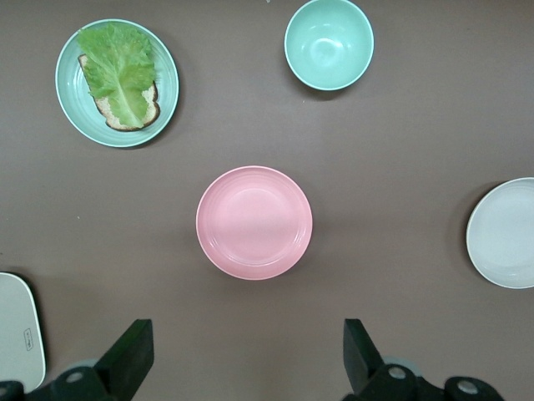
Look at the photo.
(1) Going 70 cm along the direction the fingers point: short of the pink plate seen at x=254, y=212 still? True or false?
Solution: false
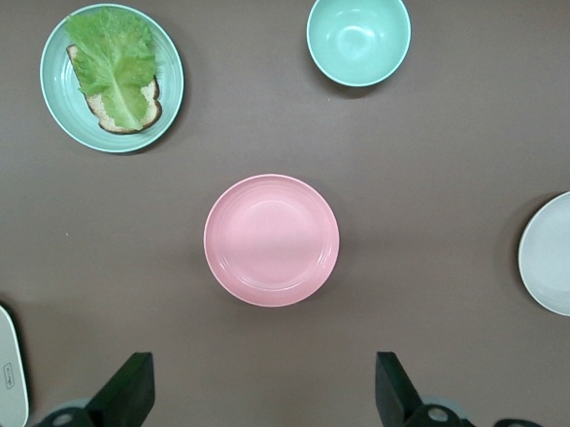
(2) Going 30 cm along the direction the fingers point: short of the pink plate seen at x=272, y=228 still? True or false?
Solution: true
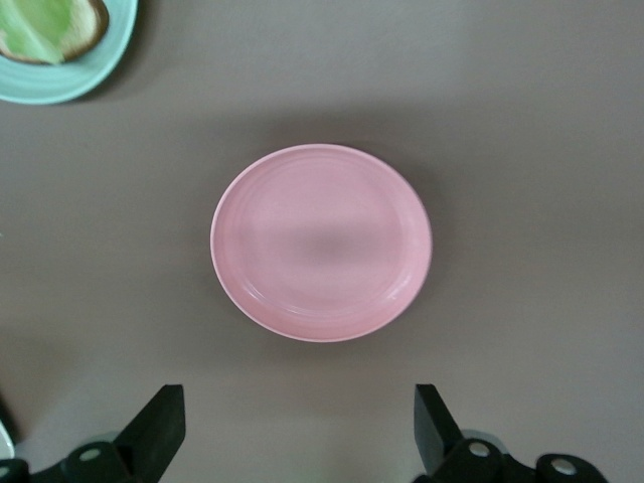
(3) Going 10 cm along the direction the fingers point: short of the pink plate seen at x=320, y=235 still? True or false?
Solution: true
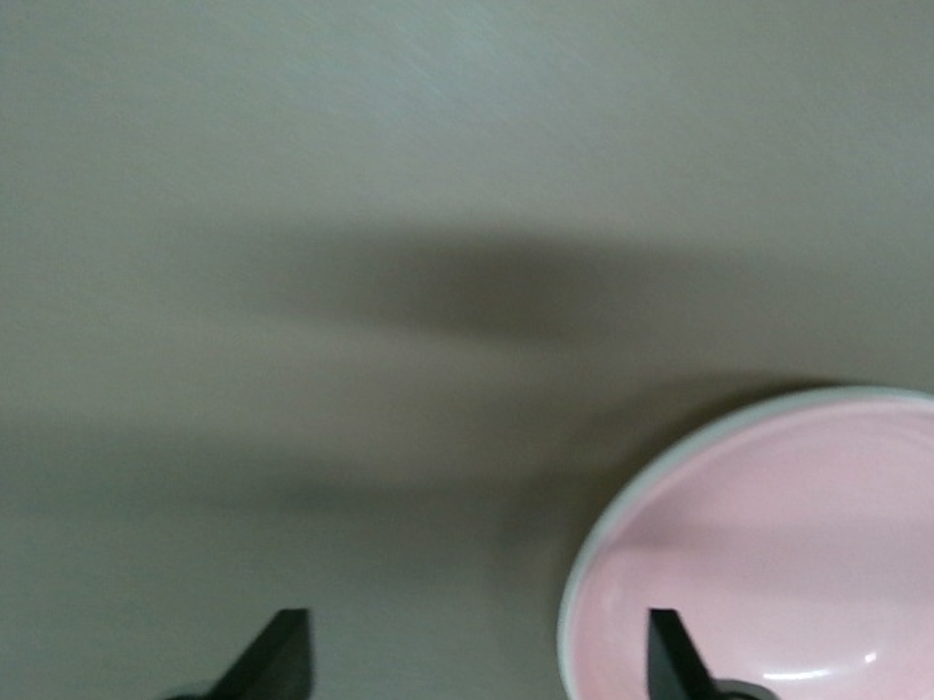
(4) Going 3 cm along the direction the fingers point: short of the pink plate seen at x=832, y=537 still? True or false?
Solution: true
